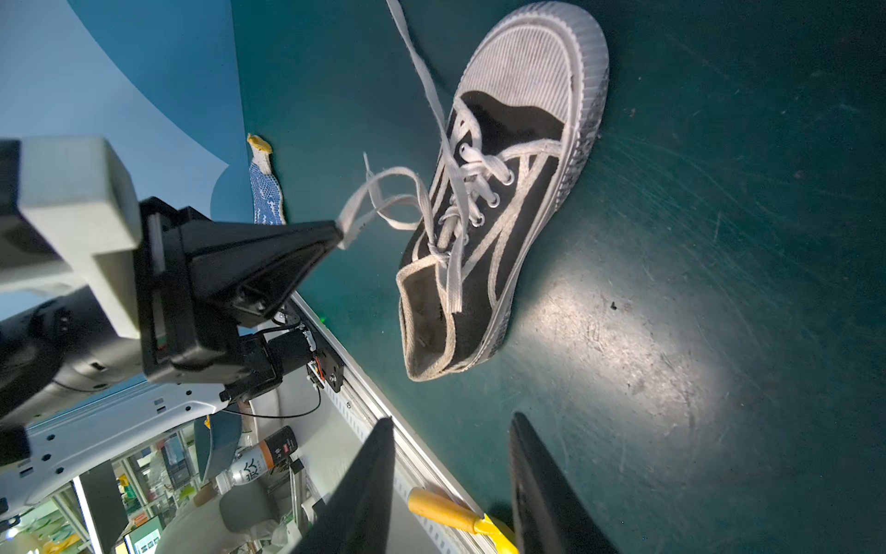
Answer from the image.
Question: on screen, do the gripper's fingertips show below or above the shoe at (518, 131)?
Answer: In the picture, the gripper's fingertips are below the shoe at (518, 131).

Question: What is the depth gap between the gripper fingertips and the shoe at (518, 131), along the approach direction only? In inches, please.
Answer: The shoe at (518, 131) is 5.1 inches ahead.

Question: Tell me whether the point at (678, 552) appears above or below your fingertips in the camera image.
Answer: In the camera image, the point at (678, 552) is below the fingertips.

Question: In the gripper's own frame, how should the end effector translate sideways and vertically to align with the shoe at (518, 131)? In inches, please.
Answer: Go 1.7 inches to the right and 2.6 inches up.

